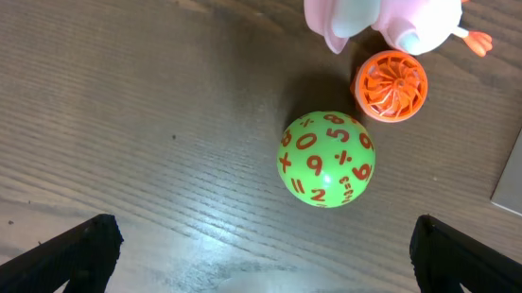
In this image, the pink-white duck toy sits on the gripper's right.
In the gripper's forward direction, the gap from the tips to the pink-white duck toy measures 13.9 centimeters.
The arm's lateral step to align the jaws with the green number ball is 4.1 centimeters right.
